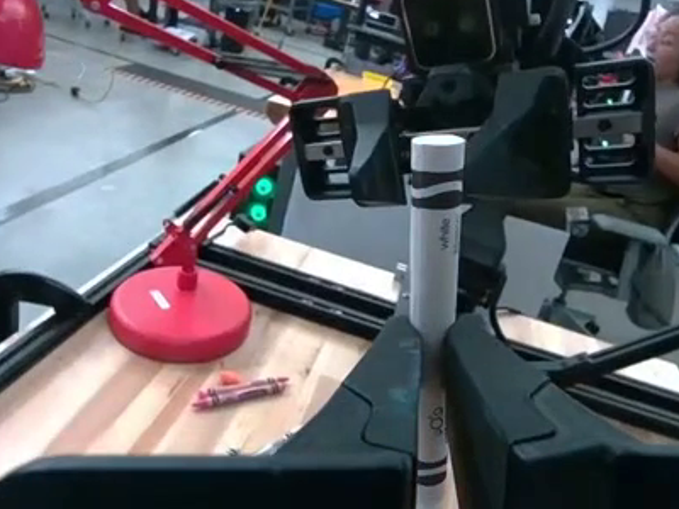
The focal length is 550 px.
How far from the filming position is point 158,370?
1.789ft

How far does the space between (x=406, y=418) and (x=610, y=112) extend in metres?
0.236

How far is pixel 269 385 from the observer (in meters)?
0.552

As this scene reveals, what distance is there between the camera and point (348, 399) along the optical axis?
7.1 cm

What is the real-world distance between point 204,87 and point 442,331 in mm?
5464

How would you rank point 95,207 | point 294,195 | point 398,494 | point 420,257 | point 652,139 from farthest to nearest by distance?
point 95,207
point 294,195
point 652,139
point 420,257
point 398,494

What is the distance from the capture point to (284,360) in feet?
1.976

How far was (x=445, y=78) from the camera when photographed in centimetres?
27.8

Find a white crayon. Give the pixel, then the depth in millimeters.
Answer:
[435,229], 93 millimeters

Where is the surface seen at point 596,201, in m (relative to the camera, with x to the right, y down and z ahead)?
(0.835, -0.174, 1.727)

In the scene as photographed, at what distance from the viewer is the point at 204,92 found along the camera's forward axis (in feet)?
16.690

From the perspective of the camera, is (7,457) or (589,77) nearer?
(589,77)

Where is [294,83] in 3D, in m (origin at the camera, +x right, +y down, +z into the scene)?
(-0.046, -0.177, 0.574)

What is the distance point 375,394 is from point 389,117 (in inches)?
8.38

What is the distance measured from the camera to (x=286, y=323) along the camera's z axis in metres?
0.664

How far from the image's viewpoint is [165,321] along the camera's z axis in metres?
0.574

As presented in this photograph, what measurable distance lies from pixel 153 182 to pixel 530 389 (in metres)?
3.270

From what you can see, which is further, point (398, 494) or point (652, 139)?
point (652, 139)
